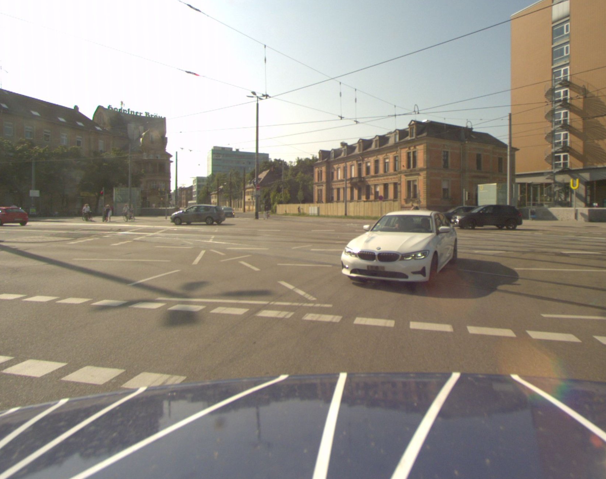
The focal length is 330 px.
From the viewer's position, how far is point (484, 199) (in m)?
37.7

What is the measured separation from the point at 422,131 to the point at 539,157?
26710mm

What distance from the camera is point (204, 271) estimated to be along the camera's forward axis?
9089 mm

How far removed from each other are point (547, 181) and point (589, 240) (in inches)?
1931

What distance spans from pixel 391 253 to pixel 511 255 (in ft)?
22.9

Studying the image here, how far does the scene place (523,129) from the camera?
2188 inches

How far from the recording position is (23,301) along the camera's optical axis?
688 centimetres

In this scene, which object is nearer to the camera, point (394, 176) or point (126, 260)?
point (126, 260)

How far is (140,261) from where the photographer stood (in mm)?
10791

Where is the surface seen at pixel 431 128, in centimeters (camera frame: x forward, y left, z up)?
(4438, -1858, 1576)

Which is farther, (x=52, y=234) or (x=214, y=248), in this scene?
(x=52, y=234)

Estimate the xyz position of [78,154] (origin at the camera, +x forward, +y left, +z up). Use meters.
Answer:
(55.17, 33.99, 13.42)

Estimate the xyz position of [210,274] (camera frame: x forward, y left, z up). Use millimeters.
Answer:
(8666, 2179, -819)

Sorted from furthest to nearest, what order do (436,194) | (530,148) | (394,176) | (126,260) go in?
(530,148) > (394,176) > (436,194) > (126,260)

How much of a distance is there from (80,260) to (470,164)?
47.1m

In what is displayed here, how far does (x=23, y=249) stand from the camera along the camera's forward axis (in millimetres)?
13921

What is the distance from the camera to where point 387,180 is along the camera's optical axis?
51914 millimetres

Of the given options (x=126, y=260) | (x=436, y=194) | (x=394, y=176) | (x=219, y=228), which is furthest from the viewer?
(x=394, y=176)

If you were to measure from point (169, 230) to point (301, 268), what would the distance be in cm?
1676

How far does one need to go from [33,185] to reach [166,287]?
5942cm

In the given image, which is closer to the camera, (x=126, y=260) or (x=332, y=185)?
(x=126, y=260)

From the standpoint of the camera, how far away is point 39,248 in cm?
1420

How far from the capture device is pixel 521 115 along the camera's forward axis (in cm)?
5555
